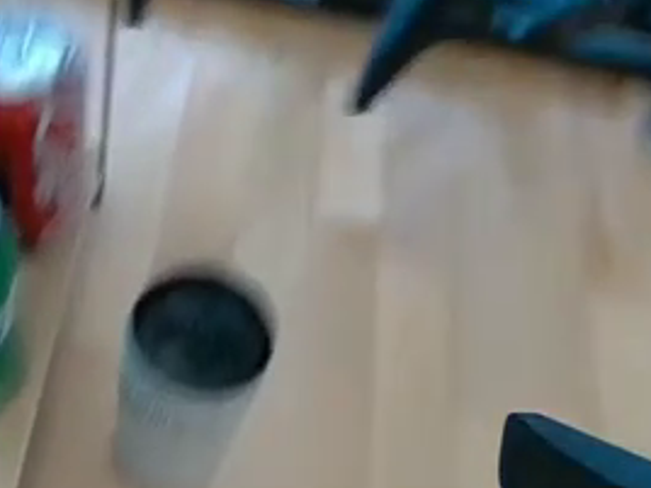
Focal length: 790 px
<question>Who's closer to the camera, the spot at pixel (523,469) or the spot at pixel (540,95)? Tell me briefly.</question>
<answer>The spot at pixel (523,469), it seems.</answer>
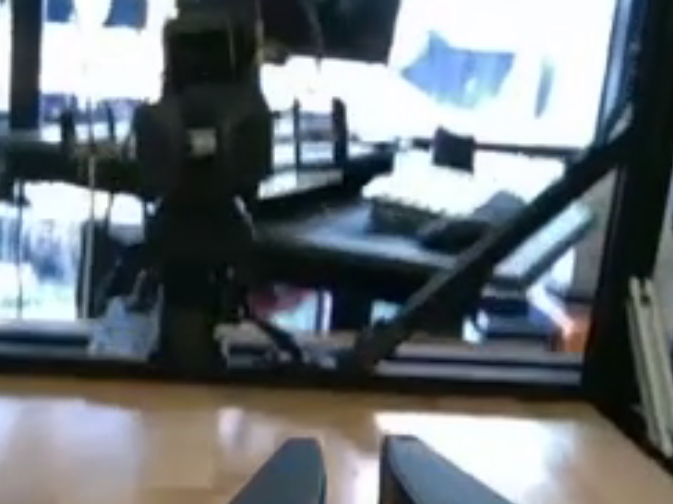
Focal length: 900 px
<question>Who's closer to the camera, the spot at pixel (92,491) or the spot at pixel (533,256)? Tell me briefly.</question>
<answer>The spot at pixel (92,491), it seems.</answer>
